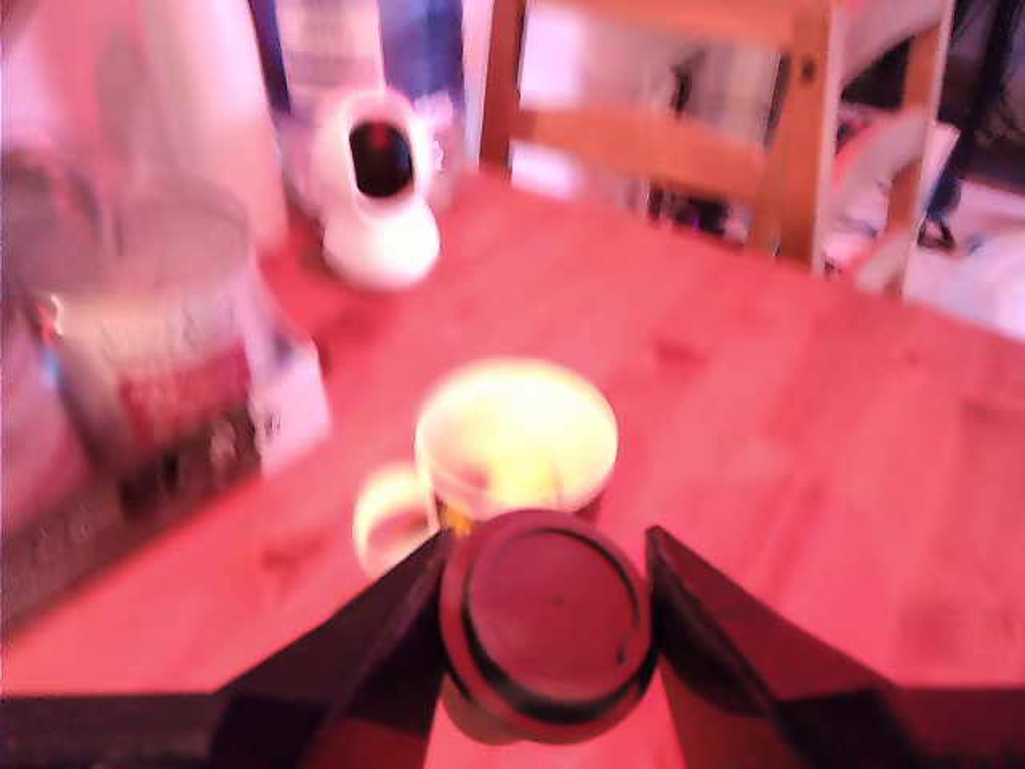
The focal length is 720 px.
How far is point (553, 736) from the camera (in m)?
0.10
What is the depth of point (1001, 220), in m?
2.32
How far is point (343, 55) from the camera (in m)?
0.49
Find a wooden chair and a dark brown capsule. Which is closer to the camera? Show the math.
Wooden chair: pixel (790, 161), depth: about 56.5 cm
Dark brown capsule: pixel (545, 616), depth: about 10.3 cm
Compare the depths: 10.3 < 56.5
Closer: dark brown capsule
